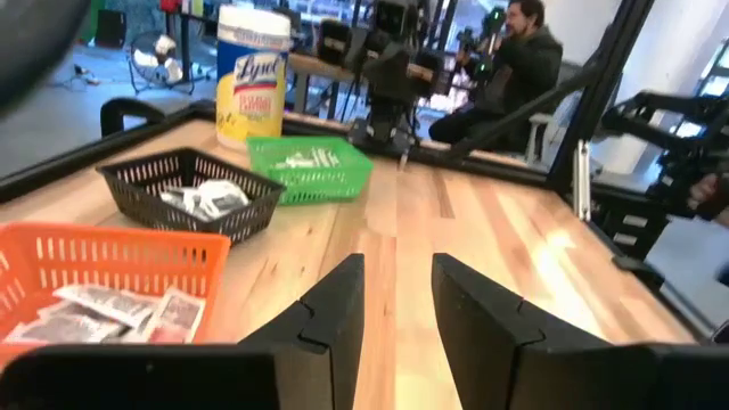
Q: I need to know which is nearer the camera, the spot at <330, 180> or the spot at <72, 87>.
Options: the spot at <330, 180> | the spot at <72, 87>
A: the spot at <330, 180>
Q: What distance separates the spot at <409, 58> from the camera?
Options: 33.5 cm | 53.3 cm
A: 53.3 cm
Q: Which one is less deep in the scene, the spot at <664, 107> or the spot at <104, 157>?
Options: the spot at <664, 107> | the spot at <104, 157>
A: the spot at <104, 157>
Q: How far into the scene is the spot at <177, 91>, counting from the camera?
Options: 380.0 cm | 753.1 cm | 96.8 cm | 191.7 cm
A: 380.0 cm
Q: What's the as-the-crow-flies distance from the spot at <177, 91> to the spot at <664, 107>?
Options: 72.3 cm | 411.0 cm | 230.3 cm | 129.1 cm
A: 411.0 cm
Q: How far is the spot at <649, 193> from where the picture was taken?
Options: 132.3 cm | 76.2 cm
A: 76.2 cm
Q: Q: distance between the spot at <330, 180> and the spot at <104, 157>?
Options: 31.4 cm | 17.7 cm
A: 31.4 cm
